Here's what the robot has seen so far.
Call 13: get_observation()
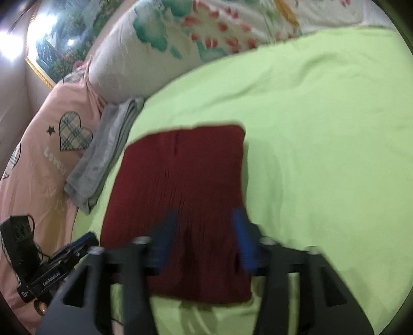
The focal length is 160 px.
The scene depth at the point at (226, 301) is 98mm.
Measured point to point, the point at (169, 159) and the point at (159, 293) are 165mm apart.
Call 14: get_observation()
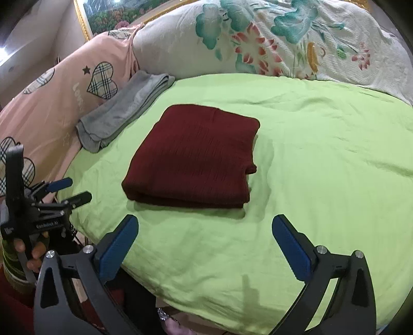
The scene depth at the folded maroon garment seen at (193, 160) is 253mm.
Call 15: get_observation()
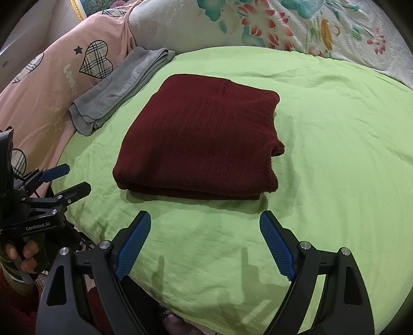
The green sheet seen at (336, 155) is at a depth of 177mm.
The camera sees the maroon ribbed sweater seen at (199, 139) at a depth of 190mm.
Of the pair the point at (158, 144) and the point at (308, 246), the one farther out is the point at (158, 144).
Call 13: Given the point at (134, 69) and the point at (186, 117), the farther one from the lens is the point at (134, 69).
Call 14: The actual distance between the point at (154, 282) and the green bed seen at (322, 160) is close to 367mm.
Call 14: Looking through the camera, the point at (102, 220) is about 287mm away.
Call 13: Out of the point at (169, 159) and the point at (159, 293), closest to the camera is the point at (159, 293).
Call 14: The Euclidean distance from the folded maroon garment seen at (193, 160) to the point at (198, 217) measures 93mm.
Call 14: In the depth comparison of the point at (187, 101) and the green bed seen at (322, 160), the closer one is the green bed seen at (322, 160).
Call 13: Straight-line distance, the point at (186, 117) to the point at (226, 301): 356mm.
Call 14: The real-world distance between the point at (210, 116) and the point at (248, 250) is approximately 284mm.
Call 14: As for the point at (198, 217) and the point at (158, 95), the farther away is the point at (158, 95).
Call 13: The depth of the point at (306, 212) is 128mm.
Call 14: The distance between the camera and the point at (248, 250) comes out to 193mm.
